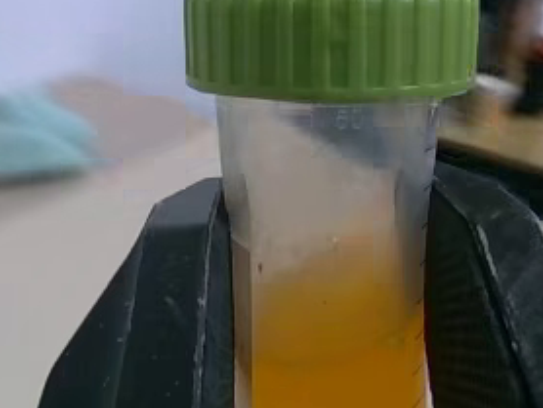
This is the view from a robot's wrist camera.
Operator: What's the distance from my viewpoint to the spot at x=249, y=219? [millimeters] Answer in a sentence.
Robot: Measured from the camera, the spot at x=249, y=219 is 89 mm away.
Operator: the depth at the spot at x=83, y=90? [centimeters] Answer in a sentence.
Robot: The estimated depth of the spot at x=83, y=90 from the camera is 80.7 cm.
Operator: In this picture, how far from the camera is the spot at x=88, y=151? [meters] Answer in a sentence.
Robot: In camera coordinates, the spot at x=88, y=151 has a depth of 0.663 m.
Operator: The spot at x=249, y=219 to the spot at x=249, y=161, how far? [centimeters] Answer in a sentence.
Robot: As the crow flies, the spot at x=249, y=219 to the spot at x=249, y=161 is 0.8 cm.
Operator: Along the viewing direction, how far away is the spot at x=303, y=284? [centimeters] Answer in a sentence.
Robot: Seen from the camera, the spot at x=303, y=284 lies at a depth of 8.8 cm.
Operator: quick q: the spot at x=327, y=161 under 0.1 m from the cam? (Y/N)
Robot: Y
